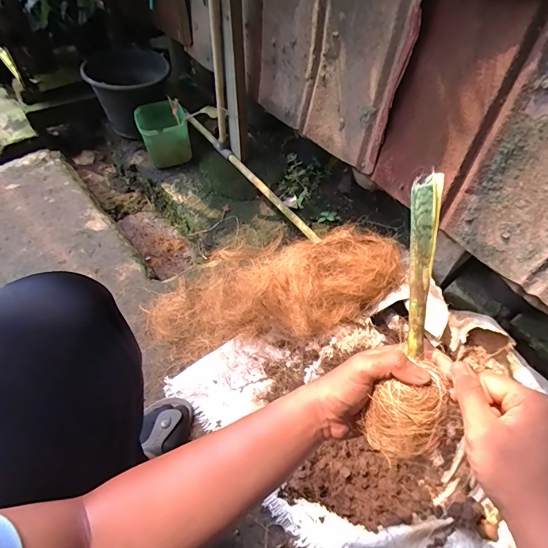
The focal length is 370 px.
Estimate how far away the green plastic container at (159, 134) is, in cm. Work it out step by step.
Endpoints: (156, 102), (172, 167)
True span ≈ 22.4 cm
Span in pixels = sqrt((172 - 156)^2 + (167 - 102)^2) = 67 px
Distance from the camera = focal length * true span / span in pixels = 370 * 22.4 / 67 = 123.7 cm
